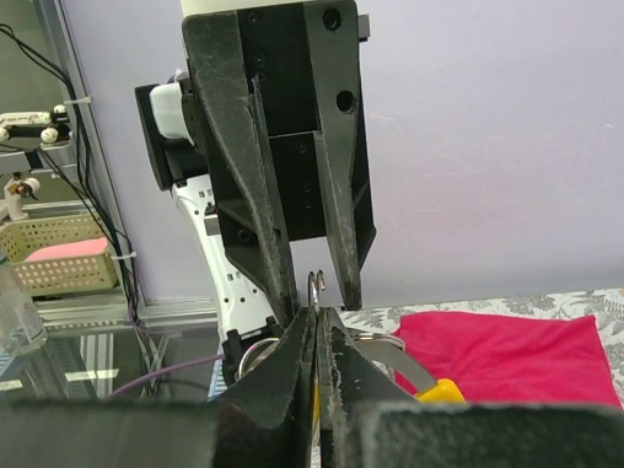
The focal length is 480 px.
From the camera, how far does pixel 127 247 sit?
827mm

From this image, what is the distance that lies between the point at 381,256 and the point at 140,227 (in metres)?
0.423

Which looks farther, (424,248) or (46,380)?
(424,248)

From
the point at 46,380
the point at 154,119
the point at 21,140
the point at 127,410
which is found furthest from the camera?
the point at 21,140

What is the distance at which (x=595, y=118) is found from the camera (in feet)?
2.530

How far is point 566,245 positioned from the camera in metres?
0.871

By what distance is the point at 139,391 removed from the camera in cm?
69.7

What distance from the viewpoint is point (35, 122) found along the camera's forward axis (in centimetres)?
173.6

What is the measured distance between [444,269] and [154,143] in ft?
1.851

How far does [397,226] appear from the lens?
843 mm

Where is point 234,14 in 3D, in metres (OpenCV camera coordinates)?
(-0.029, -0.082, 0.184)

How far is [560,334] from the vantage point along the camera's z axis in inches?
27.58

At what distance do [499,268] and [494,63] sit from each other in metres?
0.365

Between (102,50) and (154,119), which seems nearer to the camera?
(154,119)

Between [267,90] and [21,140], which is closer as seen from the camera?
[267,90]

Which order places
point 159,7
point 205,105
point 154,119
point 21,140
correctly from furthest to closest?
point 21,140 > point 159,7 > point 154,119 > point 205,105

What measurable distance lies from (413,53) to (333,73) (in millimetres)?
590

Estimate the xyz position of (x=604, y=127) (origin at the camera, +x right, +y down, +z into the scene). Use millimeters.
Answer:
(478, -175, 778)

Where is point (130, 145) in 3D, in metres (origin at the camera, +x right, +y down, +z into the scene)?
(-0.283, -0.138, 0.763)

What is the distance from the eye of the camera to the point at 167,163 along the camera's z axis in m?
0.556

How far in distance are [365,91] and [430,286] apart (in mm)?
380

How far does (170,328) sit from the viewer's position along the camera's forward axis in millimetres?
850

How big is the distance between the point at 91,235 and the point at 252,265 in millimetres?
1042
